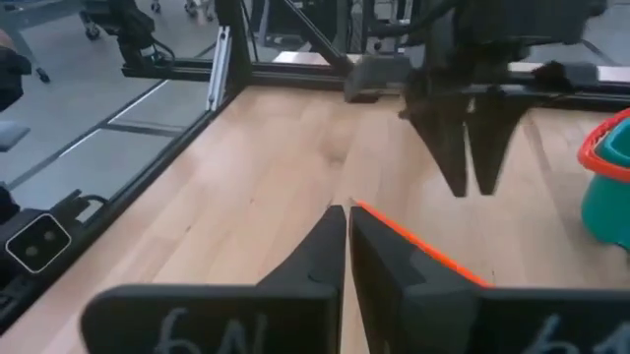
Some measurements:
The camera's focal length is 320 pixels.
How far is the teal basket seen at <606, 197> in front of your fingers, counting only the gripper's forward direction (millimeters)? ~166 mm
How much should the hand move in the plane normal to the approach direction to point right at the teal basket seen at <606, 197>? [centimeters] right 25.1 cm; down 6.2 cm
